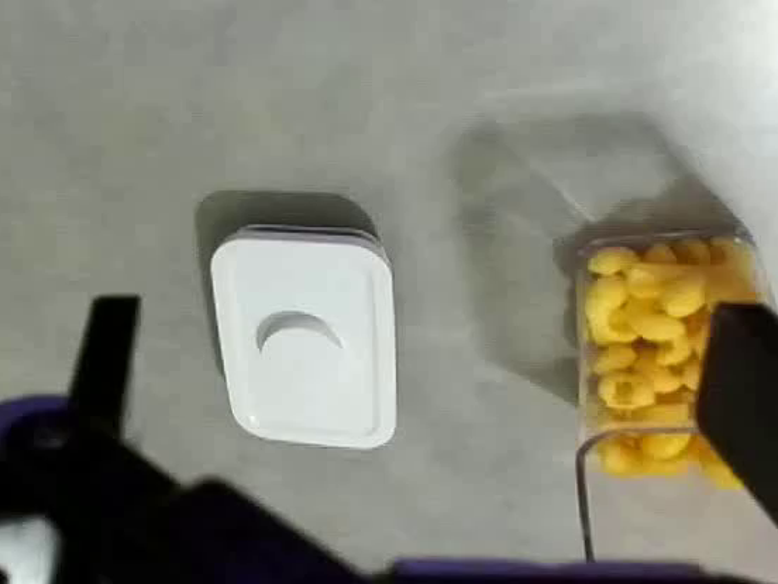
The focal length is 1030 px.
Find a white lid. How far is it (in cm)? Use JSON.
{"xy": [302, 281], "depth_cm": 60.1}
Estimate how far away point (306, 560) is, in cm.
8.8
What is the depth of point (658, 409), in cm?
49.1
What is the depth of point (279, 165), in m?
0.595
